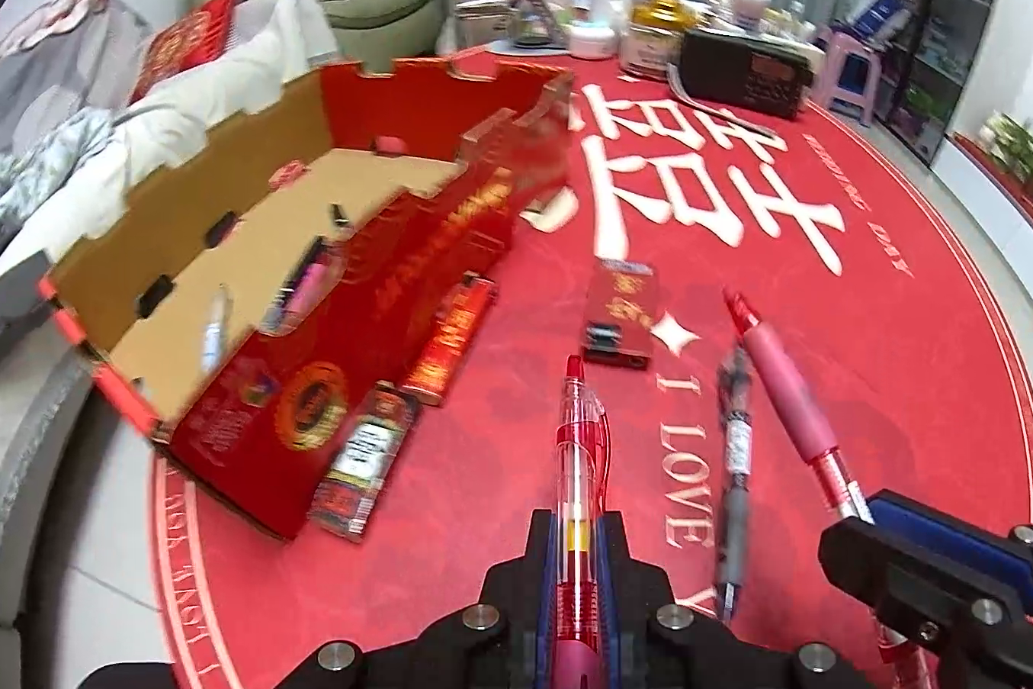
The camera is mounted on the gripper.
the red packet_width = 1.4 inches
more distant: the grey-black pen or the open red cardboard box = The open red cardboard box
more remote of the small labelled bottle and the red lighter = The red lighter
spatial distance the red lighter seen at (453, 339) to the open red cardboard box seen at (296, 270) = 4.8 inches
the red packet depth estimate = 8.8 inches
the round red mat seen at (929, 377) z distance from camera = 9.2 inches
